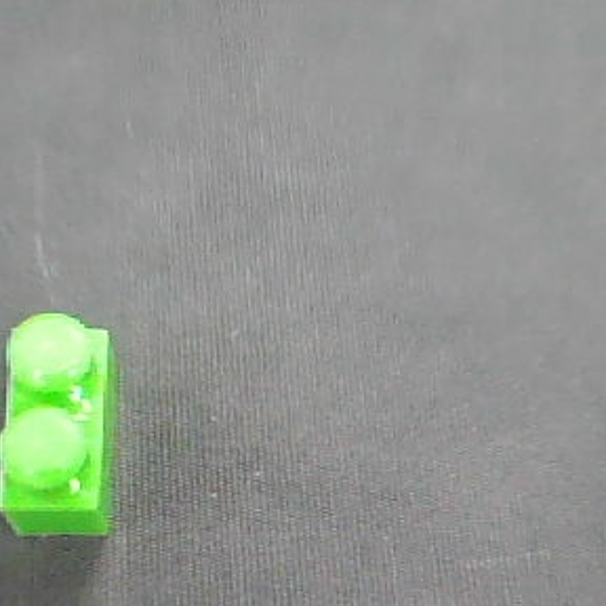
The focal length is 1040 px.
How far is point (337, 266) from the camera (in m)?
0.396
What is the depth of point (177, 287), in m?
0.388
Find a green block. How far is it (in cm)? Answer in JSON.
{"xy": [57, 442], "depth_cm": 31.0}
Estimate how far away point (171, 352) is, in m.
0.379
